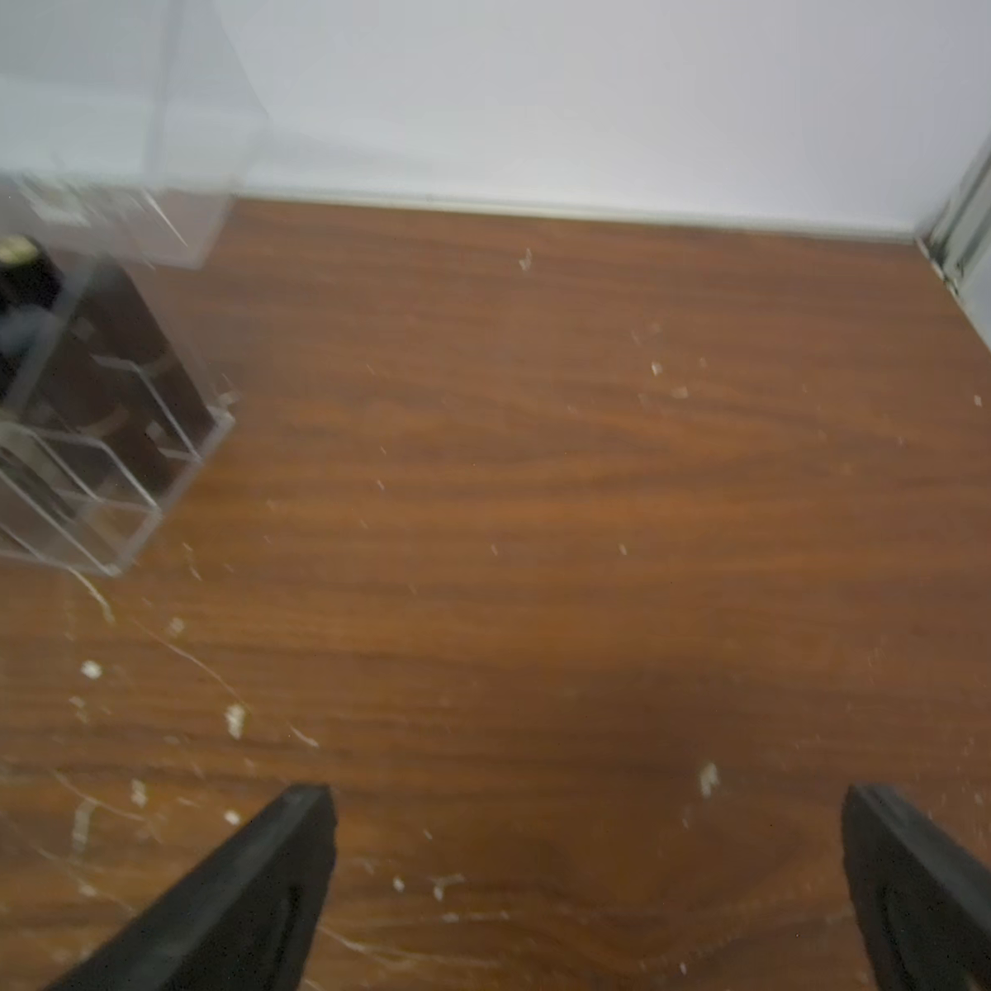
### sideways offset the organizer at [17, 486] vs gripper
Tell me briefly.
For the organizer at [17, 486]: 204 mm to the left.

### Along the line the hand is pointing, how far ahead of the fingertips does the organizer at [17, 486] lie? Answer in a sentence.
The organizer at [17, 486] is 120 mm ahead.

